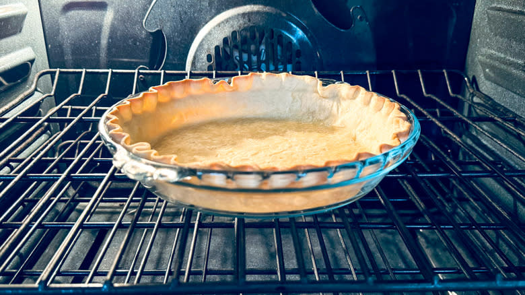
| the round metal fan grille depth estimate | 63.6 centimetres |
| the glass pie dish observed depth | 35.3 centimetres |
| nearer of the spot at (x=129, y=12) and the spot at (x=141, y=170) | the spot at (x=141, y=170) |
| the round metal fan grille located at (x=256, y=51) distance from the glass pie dish located at (x=260, y=183) | 31.7 centimetres |
